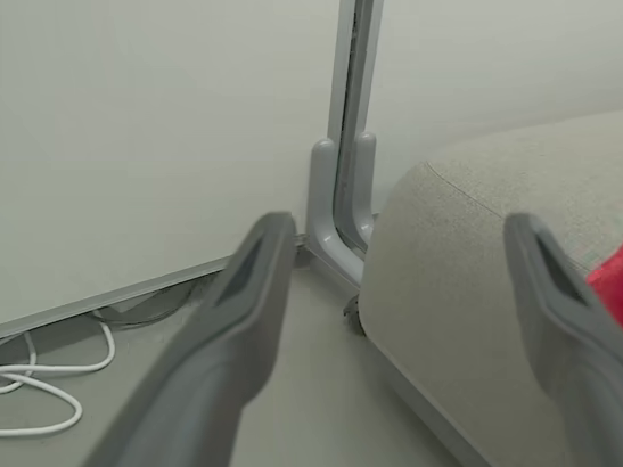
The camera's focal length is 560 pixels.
The point at 175,263 appears at a camera distance of 31.4 in.
Between the point at 458,284 and the point at 174,285, the greater distance from the camera belongs to the point at 174,285.
The point at 384,264 has a depth from the camera of 23.7 in.
Out of the point at 571,68 and the point at 32,8, closest to the camera is the point at 32,8.
The point at 552,116 appears at a camera distance of 44.0 in.
A string stretched from the point at 32,8 to the point at 458,284 would measure 18.7 in.
